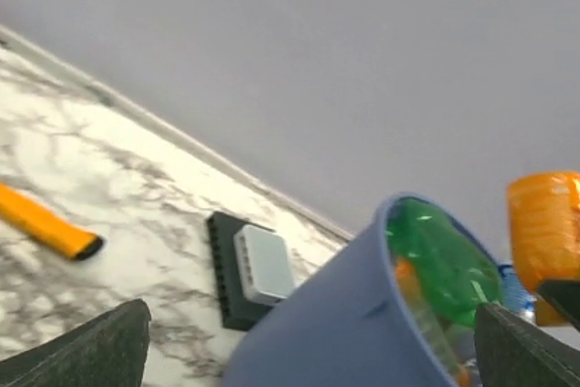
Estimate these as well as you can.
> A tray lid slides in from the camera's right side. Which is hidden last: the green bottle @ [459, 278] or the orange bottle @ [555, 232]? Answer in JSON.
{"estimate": "the green bottle"}
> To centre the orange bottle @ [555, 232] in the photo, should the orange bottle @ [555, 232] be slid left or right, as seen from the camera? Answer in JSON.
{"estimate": "left"}
